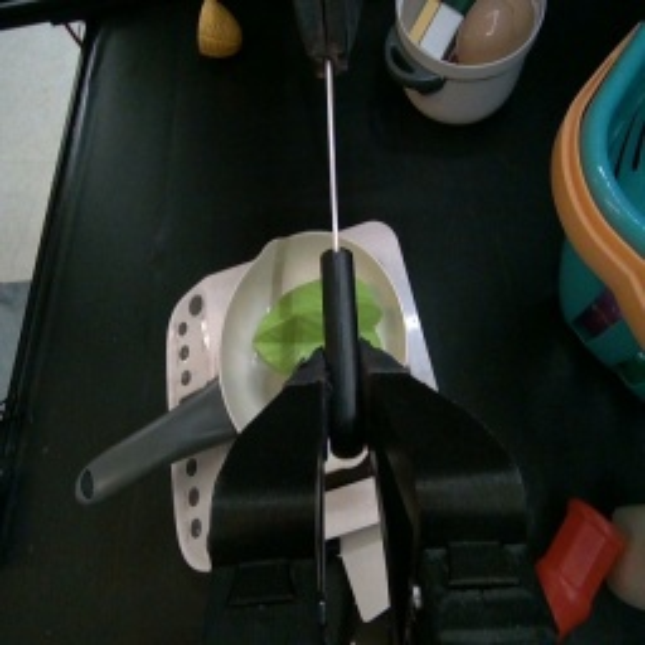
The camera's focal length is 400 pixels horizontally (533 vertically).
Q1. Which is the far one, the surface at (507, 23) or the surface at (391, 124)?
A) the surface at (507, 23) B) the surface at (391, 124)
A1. B) the surface at (391, 124)

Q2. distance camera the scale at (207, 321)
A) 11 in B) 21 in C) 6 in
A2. A) 11 in

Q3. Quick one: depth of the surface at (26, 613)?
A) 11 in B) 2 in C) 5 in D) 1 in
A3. A) 11 in

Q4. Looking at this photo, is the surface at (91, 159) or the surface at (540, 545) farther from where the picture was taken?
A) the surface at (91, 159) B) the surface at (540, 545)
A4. A) the surface at (91, 159)

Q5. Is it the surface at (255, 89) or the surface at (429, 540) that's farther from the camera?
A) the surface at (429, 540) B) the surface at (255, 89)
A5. B) the surface at (255, 89)

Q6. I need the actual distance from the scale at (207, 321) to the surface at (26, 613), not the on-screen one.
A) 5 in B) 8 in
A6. B) 8 in

